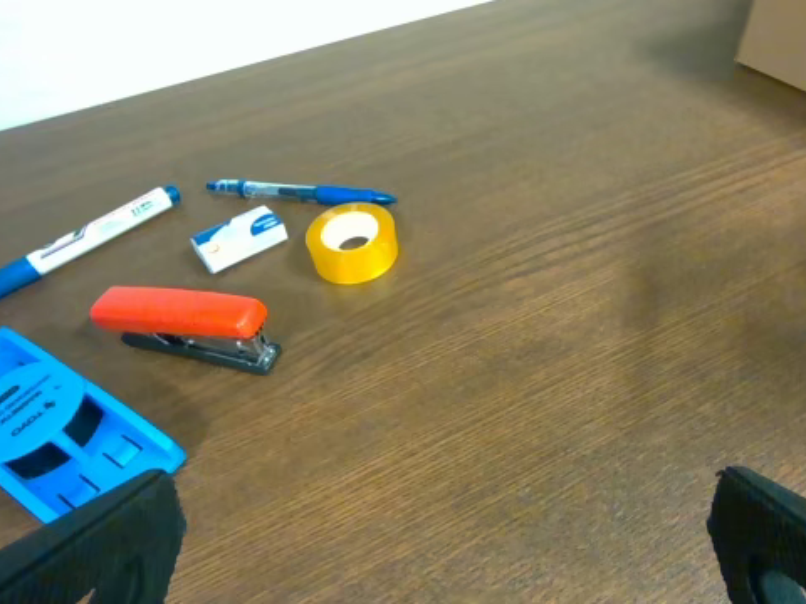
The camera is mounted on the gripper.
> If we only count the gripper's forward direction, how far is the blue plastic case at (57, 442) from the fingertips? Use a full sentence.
Counting only the direction the gripper points, the blue plastic case is ahead of the jaw tips by 11.2 centimetres.
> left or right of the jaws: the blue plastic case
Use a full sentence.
With the gripper as reference, the blue plastic case sits to the left.
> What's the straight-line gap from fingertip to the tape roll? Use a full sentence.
The Euclidean distance from the gripper fingertips to the tape roll is 24.8 centimetres.
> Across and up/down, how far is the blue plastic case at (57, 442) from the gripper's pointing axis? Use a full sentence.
Aligning the claw with the blue plastic case at (57, 442) in the gripper's frame takes 17.0 centimetres to the left and 8.5 centimetres down.
